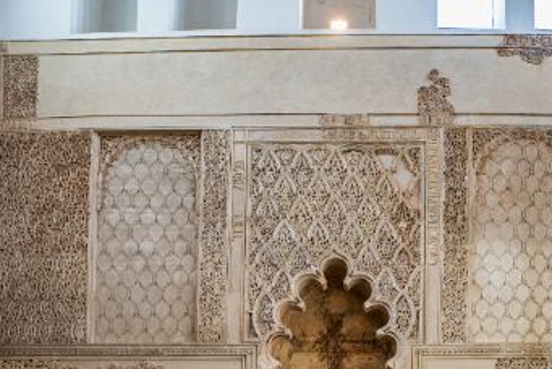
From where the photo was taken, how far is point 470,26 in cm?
792

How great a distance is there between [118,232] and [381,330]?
1.62 meters

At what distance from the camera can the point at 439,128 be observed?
748 centimetres

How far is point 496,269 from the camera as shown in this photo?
731cm

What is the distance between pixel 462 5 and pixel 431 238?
5.32 ft

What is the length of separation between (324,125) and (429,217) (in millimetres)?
814

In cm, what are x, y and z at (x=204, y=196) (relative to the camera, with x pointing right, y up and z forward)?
(-41, -7, 749)

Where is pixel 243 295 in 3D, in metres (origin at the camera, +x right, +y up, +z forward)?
(-0.18, -0.63, 7.36)

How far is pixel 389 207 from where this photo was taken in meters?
7.45

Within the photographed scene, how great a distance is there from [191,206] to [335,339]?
3.96 feet

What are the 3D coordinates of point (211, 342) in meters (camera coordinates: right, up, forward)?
(-0.37, -0.89, 7.30)

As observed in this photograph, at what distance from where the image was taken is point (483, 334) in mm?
7239

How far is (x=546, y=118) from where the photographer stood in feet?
24.5

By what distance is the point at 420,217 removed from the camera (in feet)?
24.3

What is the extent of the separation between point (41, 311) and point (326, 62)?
7.17 feet

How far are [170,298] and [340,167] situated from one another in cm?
124

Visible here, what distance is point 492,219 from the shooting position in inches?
290

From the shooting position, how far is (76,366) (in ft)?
24.0
